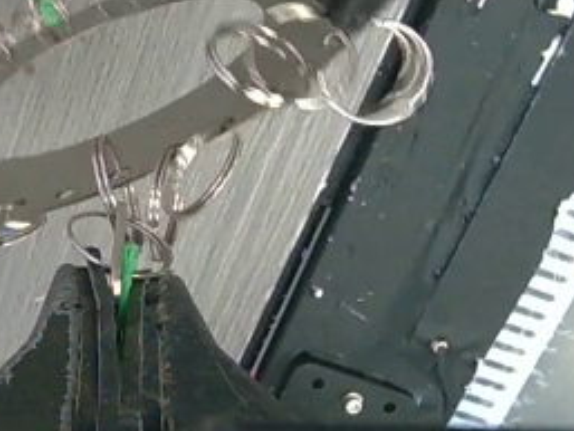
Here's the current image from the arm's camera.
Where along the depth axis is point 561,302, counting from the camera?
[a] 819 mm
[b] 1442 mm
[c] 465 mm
c

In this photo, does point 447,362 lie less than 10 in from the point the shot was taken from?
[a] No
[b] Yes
a

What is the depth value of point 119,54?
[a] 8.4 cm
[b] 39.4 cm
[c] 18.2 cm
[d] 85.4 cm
b

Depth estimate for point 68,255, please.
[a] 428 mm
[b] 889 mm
a

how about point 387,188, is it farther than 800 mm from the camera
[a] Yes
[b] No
b

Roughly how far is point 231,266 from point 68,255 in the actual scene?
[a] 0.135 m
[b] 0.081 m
b

